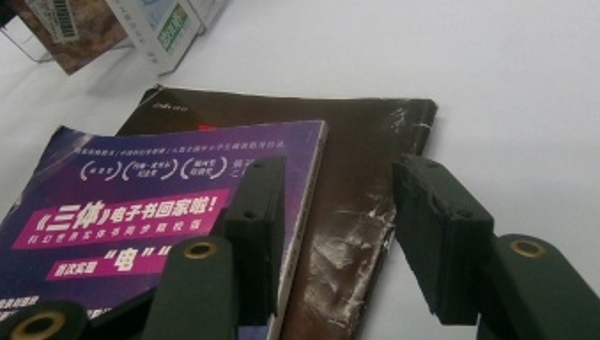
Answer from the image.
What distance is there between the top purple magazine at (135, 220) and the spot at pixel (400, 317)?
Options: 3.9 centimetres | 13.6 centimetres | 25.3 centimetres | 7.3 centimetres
13.6 centimetres
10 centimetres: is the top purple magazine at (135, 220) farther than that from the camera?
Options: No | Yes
Yes
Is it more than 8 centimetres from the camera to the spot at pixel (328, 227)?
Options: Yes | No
Yes
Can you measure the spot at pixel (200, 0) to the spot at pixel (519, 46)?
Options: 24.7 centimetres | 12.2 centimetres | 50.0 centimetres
24.7 centimetres
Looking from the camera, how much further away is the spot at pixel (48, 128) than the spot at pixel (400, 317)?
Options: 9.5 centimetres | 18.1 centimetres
18.1 centimetres
